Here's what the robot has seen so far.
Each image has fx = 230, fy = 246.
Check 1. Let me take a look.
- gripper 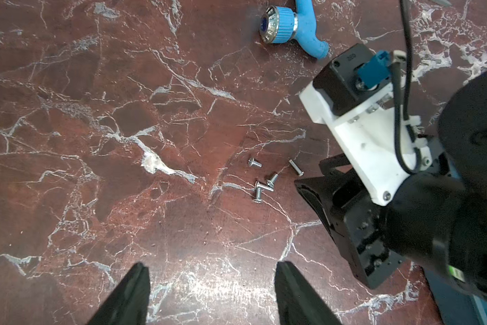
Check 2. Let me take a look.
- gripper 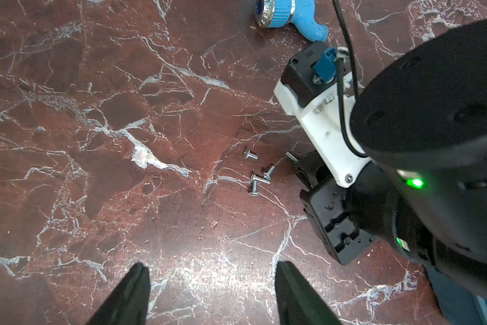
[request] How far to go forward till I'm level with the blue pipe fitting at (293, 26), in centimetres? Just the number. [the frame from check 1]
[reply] 23.9
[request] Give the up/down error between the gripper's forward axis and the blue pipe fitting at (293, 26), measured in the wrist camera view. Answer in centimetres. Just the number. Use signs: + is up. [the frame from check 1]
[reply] +7.6
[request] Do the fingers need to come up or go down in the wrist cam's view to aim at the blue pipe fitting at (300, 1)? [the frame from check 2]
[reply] up
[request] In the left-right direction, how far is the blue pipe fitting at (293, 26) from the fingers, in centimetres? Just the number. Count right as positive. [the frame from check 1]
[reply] +9.6
